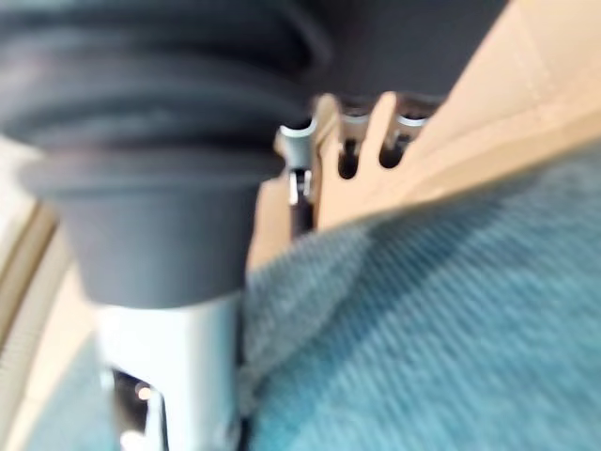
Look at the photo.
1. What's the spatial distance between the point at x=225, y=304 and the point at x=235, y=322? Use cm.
0.8 cm
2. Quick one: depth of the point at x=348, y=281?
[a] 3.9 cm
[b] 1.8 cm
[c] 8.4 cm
[c]
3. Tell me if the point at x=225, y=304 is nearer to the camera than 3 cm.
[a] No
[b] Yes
[a]
